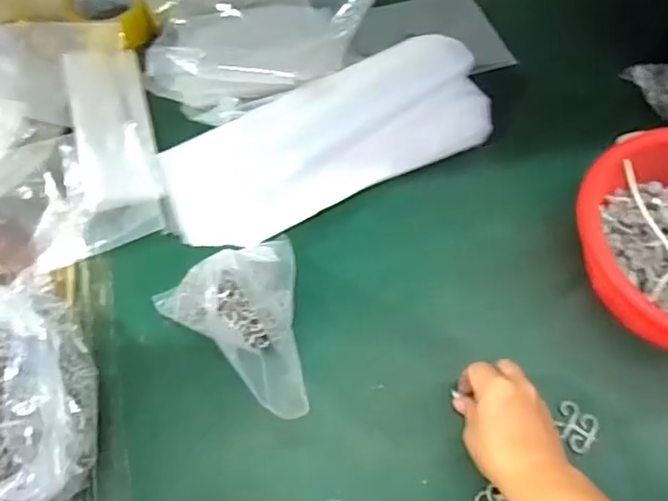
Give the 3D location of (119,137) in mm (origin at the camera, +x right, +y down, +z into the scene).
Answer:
(-238, -125, 626)

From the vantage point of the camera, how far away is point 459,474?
48.1 cm

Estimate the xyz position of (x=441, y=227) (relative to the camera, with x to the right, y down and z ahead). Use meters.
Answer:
(0.107, -0.022, 0.572)

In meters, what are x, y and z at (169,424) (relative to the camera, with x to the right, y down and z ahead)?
(-0.143, 0.151, 0.495)

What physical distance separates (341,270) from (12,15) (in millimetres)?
501

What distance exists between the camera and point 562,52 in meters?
0.72

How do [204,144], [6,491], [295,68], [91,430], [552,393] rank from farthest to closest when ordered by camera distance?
[295,68] > [204,144] > [552,393] > [91,430] > [6,491]

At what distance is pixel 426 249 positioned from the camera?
0.56 m

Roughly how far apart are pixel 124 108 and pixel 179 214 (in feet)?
0.53

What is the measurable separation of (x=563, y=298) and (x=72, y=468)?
17.66 inches

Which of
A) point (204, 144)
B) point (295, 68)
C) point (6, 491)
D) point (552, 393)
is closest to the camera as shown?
point (6, 491)

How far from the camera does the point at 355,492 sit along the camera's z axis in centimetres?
47.8

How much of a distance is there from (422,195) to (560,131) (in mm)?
188

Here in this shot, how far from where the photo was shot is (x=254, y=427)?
19.49 inches

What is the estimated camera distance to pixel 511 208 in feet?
1.90

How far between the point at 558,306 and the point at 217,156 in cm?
36.1

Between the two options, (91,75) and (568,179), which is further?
(91,75)

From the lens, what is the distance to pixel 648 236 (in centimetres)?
55.1

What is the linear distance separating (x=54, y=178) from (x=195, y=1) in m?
0.28

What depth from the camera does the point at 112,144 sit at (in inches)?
24.38

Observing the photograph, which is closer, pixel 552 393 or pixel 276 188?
pixel 552 393

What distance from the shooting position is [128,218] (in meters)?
0.57

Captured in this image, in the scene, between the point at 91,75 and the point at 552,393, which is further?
the point at 91,75
